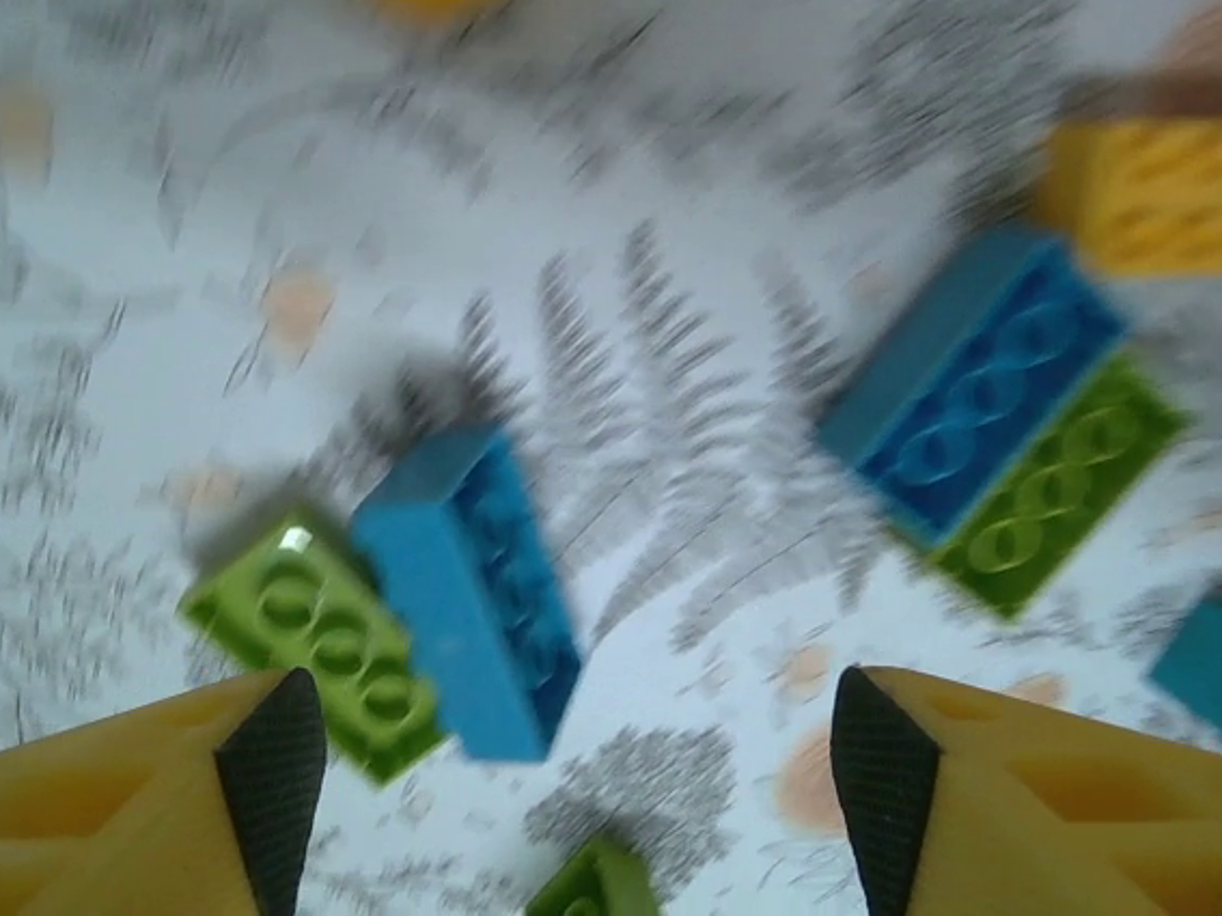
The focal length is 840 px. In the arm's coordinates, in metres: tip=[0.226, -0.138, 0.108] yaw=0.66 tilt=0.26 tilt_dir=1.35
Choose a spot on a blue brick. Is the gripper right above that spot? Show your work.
Blue brick: at (473, 595)
Going straight down, the gripper lands at: (491, 459)
Gap right in the image ≈ -0.006 m
Gap up in the image ≈ -0.019 m
Image right, in the arm's axes = (cos(yaw), sin(yaw)) = (cos(0.66), sin(0.66)) = (0.790, 0.613)
Image up, in the arm's axes = (-sin(yaw), cos(yaw)) = (-0.613, 0.790)
Move = gap right * image right + gap up * image up = -0.006 * (0.790, 0.613) + (-0.019) * (-0.613, 0.790) = (0.007, -0.019) m
Goal = tip + move = (0.226, -0.138) + (0.007, -0.019) = (0.233, -0.157) m
Distance to move = sqrt(0.007^2 + (-0.019)^2) = 0.02025 m
Lined up (within 0.02 m)? 0.02025 >= 0.02, so no
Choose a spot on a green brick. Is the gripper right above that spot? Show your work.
Green brick: at (307, 636)
Going straight down, the gripper lands at: (491, 459)
Gap right in the image ≈ -0.040 m
Gap up in the image ≈ -0.039 m
Image right, in the arm's axes = (cos(yaw), sin(yaw)) = (cos(0.66), sin(0.66)) = (0.790, 0.613)
Image up, in the arm's axes = (-sin(yaw), cos(yaw)) = (-0.613, 0.790)
Move = gap right * image right + gap up * image up = -0.040 * (0.790, 0.613) + (-0.039) * (-0.613, 0.790) = (-0.008, -0.055) m
Goal = tip + move = (0.226, -0.138) + (-0.008, -0.055) = (0.218, -0.193) m
Distance to move = sqrt((-0.008)^2 + (-0.055)^2) = 0.056 m
Lined up (within 0.02 m)? 0.056 >= 0.02, so no
